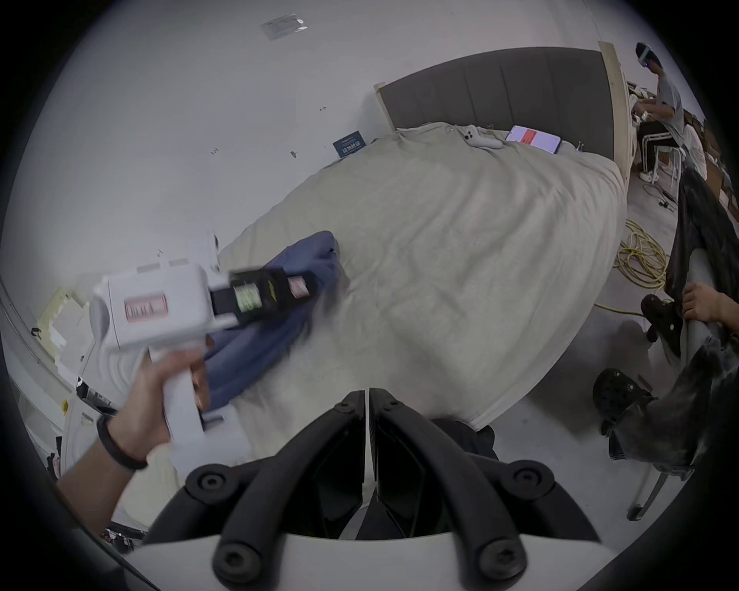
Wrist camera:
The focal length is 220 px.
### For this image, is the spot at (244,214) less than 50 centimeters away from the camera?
No

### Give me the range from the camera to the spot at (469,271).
26.5 centimeters

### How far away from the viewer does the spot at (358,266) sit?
37.2 centimeters

